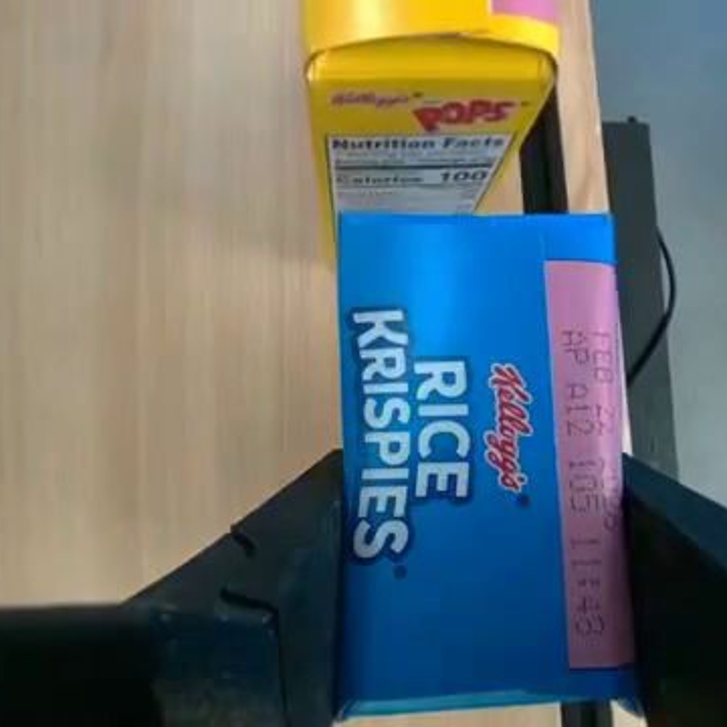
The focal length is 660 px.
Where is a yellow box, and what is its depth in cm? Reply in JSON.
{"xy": [433, 69], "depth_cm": 10.6}
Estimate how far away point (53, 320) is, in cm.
21.3
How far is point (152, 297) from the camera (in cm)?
21.7
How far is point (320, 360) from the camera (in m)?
0.223
